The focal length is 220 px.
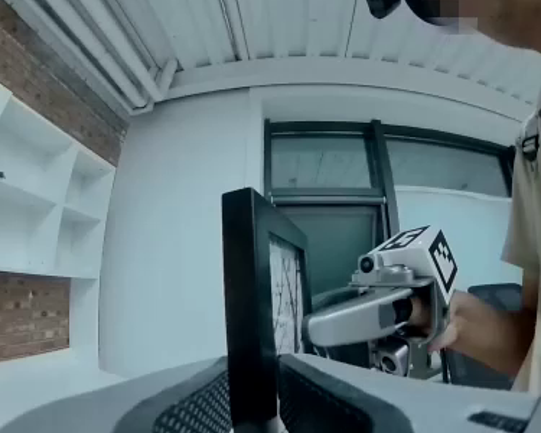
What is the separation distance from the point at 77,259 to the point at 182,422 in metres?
1.436

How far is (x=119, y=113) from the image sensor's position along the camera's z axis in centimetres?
156.5

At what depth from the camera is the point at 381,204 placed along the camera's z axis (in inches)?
63.88

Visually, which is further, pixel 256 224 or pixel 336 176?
pixel 336 176

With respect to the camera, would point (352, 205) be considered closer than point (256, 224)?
No

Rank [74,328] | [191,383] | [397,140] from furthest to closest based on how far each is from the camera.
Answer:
[397,140], [74,328], [191,383]

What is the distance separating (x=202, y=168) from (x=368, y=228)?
1.322 m

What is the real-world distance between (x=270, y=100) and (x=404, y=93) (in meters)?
1.122

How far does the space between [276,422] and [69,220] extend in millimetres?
1480

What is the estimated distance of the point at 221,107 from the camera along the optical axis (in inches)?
64.87

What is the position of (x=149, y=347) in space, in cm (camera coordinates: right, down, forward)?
(-76.8, 81.0, 110.1)

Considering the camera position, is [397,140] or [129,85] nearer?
[129,85]

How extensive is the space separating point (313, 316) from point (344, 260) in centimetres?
155.0

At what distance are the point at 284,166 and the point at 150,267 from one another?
4.409ft

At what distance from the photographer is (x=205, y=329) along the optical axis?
1132mm

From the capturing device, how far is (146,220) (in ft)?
4.518

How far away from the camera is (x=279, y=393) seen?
0.288ft

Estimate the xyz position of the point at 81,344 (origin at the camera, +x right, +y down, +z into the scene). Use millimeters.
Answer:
(-1089, 700, 858)

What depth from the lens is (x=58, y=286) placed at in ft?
2.993

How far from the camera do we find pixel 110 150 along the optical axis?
4.876ft

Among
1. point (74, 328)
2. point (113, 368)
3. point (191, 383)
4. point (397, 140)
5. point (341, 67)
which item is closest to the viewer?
point (191, 383)

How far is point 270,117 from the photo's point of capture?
6.218ft

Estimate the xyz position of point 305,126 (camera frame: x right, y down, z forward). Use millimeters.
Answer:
(314, -820, 1940)
